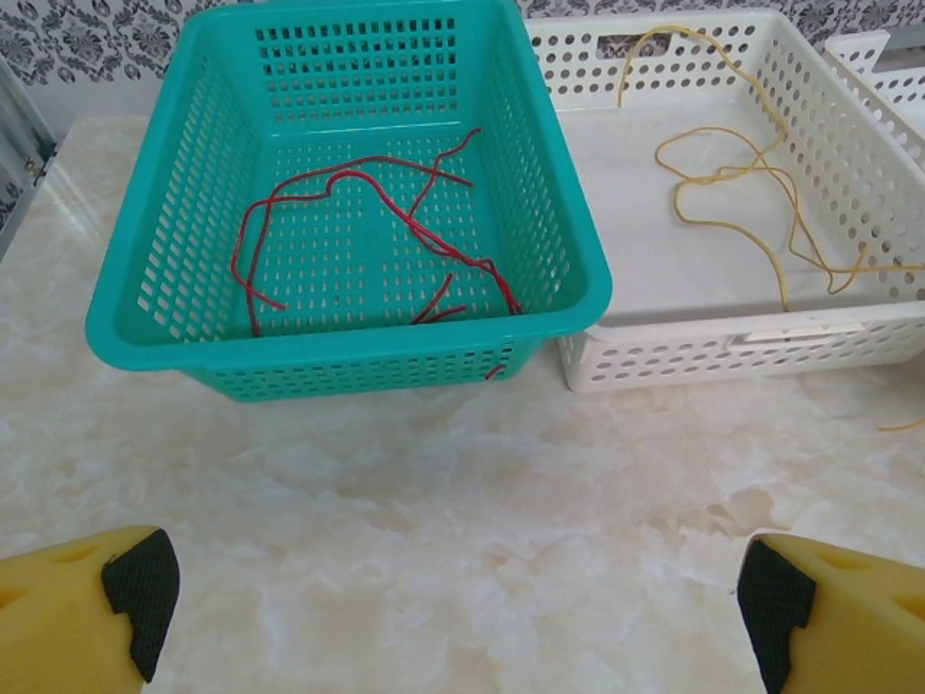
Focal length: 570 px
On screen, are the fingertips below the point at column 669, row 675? No.
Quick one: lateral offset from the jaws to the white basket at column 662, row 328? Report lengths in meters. 0.108 m right.
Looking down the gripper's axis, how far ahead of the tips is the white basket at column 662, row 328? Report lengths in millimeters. 206 mm.
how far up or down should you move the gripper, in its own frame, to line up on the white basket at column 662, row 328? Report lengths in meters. 0.049 m down.
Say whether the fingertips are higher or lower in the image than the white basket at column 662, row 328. Lower.
